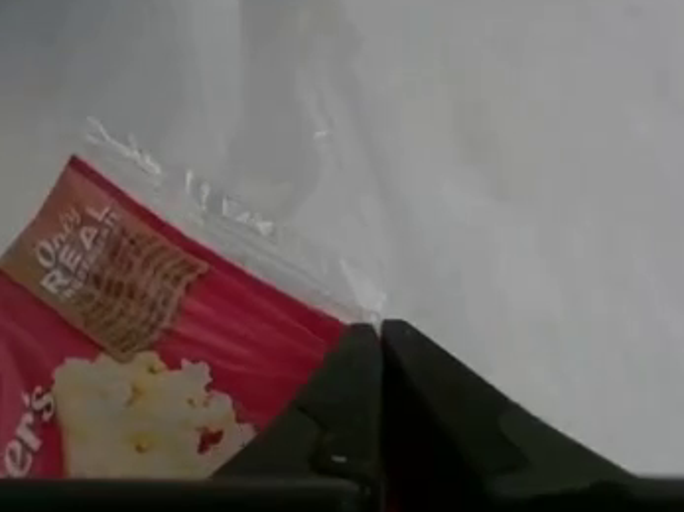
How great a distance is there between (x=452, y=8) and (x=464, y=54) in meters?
0.02

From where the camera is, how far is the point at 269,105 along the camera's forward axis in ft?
0.65

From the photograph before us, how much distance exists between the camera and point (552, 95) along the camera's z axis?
0.20 m

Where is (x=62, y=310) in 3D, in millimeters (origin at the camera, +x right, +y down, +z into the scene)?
(-56, 11, 126)

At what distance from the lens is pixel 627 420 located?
0.15m

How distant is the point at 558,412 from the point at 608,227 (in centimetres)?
5.4

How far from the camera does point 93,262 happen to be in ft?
0.43

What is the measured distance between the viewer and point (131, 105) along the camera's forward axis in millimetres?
197

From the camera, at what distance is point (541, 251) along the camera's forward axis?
171 mm

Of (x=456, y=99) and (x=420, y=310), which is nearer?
(x=420, y=310)

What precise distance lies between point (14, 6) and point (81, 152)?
0.08 metres

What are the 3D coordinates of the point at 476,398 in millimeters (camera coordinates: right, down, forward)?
(16, 17, 76)

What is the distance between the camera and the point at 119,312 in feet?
0.41

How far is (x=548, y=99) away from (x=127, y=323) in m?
0.14

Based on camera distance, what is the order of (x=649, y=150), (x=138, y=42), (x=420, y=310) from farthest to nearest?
(x=138, y=42) → (x=649, y=150) → (x=420, y=310)

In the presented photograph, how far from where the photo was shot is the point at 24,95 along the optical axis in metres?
0.20

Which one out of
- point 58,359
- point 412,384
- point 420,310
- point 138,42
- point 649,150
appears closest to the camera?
point 412,384

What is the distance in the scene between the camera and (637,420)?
0.15m

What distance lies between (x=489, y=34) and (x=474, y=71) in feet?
0.06

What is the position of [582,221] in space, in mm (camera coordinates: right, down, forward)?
(65, -9, 175)

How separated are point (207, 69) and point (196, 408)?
0.12 m

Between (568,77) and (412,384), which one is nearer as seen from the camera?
(412,384)

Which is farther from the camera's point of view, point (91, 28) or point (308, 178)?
point (91, 28)
